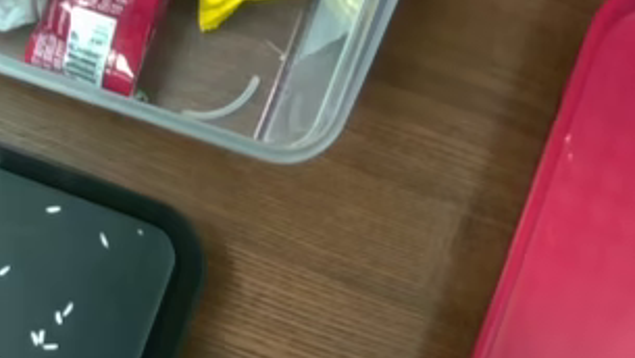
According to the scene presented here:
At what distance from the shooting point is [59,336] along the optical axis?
0.909 feet

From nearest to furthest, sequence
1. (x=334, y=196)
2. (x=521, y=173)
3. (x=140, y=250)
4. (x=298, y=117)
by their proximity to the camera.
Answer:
(x=298, y=117) < (x=140, y=250) < (x=334, y=196) < (x=521, y=173)

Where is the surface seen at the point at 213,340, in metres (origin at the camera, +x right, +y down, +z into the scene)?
(-0.047, 0.073, 0.297)

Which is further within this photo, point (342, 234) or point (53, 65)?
point (342, 234)

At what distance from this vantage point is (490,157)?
33.4 cm

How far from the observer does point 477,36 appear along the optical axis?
33.5 cm

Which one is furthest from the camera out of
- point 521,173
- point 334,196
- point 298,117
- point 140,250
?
point 521,173

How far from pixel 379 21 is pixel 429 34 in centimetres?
11.4

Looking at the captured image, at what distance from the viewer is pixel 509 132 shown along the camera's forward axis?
337 millimetres

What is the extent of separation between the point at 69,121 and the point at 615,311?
27.2 centimetres

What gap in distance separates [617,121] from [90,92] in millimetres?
256

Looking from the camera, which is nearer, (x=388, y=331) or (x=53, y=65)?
(x=53, y=65)

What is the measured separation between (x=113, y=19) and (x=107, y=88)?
2.7 cm

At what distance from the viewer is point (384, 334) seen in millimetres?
317

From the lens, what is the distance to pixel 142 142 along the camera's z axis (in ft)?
0.965

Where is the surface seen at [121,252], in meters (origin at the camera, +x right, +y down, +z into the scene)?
(-0.085, 0.032, 0.286)

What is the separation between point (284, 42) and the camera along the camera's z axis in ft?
1.016

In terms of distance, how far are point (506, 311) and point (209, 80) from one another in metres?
0.176

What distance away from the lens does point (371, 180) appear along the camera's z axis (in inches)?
12.55

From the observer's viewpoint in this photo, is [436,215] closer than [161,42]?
No

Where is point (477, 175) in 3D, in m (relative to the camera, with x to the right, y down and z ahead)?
(0.074, -0.001, 0.332)

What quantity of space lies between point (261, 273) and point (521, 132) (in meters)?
0.141

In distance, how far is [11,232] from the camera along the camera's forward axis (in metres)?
0.275
